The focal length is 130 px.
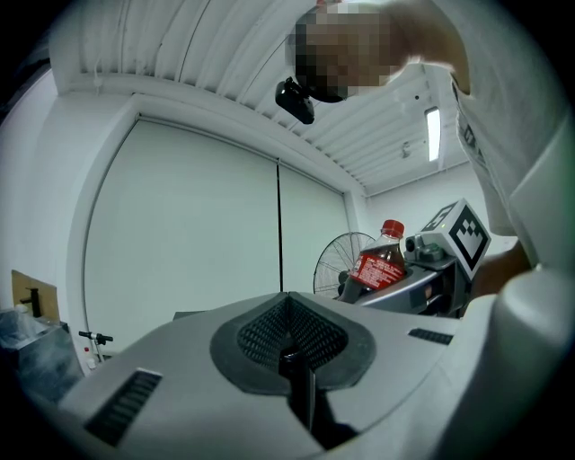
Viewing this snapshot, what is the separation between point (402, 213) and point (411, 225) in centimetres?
33.0

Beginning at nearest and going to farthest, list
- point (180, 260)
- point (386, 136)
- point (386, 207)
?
point (180, 260) < point (386, 136) < point (386, 207)

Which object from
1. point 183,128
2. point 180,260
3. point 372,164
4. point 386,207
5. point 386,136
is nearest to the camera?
point 180,260

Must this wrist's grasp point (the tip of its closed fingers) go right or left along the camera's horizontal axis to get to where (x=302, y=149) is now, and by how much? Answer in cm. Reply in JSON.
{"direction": "right", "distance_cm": 18.6}

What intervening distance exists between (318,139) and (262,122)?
2.823 feet

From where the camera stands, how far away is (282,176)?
171.9cm

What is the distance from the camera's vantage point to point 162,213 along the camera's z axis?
2.703 ft

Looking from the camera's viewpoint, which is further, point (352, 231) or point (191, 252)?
point (352, 231)

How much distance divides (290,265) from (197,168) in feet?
4.52

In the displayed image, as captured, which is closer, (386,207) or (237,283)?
(237,283)

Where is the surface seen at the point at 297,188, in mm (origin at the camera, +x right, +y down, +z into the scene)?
(131, -570, 1861)

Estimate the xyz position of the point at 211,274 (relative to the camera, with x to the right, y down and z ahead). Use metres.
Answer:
(-0.626, 0.374, 0.989)

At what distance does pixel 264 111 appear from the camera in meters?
1.30

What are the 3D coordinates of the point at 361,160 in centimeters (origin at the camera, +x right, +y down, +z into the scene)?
(134.1, -125.6, 216.4)

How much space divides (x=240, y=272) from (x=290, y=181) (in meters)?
1.30

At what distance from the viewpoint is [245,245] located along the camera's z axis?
4.034 feet

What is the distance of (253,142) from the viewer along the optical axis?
1403mm

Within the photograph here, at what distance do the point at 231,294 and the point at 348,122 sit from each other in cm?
239.8

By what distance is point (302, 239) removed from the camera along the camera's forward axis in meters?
1.71

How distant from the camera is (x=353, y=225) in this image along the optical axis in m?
2.55

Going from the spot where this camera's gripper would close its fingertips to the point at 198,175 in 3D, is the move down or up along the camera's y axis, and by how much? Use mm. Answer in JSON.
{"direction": "up", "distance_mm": 536}

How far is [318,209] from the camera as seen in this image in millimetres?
2062

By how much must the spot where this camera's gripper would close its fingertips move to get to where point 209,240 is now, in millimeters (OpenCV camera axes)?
(-663, 44, 927)

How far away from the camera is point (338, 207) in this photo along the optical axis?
2.50 metres

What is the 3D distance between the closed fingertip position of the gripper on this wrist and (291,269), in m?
1.45

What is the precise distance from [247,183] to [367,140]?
1921 mm
